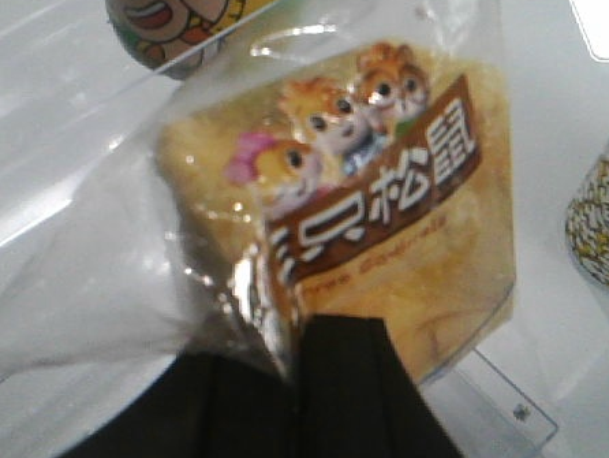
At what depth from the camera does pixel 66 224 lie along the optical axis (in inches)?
4.95

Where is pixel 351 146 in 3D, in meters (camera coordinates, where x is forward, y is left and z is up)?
(0.113, -0.008, 0.014)

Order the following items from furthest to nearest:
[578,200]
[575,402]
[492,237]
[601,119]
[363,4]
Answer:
[601,119] > [578,200] > [575,402] > [492,237] > [363,4]

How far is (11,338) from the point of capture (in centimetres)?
12.3

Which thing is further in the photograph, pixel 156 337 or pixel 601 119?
pixel 601 119

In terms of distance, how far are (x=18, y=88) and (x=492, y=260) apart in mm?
415

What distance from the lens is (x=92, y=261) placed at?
117 millimetres

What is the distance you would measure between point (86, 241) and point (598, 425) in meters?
0.338

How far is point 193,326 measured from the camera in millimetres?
102

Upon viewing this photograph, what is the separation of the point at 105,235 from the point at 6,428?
0.286m

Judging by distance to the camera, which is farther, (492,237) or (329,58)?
(492,237)

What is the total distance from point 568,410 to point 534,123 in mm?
197

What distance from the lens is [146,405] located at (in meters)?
0.089

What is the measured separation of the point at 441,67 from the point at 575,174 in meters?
0.361

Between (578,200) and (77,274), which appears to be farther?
(578,200)

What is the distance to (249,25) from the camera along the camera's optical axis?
13.0cm

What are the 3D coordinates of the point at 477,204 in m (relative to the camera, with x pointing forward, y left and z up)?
(0.139, -0.036, 0.005)

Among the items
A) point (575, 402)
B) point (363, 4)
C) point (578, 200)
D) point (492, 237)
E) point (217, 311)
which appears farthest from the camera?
point (578, 200)

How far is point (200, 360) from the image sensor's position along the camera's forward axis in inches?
3.97

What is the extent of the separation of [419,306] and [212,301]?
0.050 m

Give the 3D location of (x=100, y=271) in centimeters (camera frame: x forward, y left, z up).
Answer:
(11.5, 3.5, -0.7)

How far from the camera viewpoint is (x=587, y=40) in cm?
51.3

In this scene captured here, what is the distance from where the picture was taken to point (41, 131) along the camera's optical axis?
452 mm
